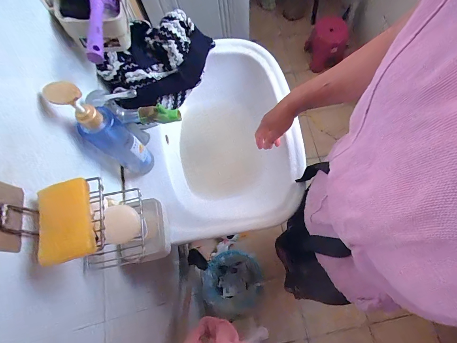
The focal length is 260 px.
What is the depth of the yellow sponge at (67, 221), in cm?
32.1
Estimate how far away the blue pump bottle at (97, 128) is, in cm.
50.5
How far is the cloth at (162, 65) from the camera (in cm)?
66.6
